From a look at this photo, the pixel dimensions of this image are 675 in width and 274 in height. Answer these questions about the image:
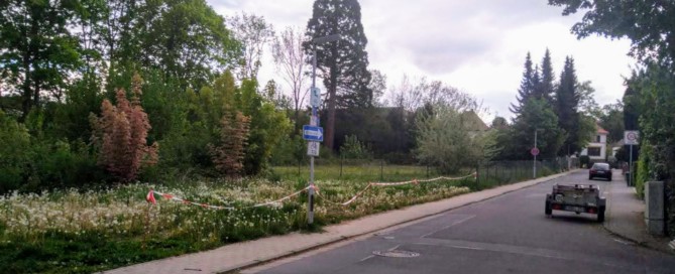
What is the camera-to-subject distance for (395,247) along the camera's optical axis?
477 inches

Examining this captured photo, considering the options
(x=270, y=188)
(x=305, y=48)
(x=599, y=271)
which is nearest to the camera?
(x=599, y=271)

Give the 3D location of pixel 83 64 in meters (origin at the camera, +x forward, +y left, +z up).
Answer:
(33.97, 15.13, 4.29)

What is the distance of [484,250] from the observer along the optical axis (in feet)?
38.7

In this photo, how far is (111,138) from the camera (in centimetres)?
1936

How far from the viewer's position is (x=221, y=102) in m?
26.6

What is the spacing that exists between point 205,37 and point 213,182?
75.4 feet

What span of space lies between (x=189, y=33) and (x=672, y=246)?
3561cm

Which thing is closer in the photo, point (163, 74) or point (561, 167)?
point (163, 74)

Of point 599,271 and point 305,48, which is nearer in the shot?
point 599,271

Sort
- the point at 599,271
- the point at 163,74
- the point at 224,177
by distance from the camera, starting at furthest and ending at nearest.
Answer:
the point at 163,74 → the point at 224,177 → the point at 599,271

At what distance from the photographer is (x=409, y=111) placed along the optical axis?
72000 mm

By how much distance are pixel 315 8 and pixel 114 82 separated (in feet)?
116

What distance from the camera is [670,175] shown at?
1519 cm

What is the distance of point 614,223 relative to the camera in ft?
56.9

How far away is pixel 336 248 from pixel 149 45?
108 feet

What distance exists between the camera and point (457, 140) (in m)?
37.7

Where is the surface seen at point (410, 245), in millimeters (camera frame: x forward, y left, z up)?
(12398, -1578, -2355)

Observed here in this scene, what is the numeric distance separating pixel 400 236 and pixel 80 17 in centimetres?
2981

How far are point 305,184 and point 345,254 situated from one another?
9.95 m

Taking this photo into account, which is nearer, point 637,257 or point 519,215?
point 637,257

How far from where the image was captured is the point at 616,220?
714 inches

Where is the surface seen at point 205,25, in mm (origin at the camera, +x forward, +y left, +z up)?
(41781, 9673, 8159)
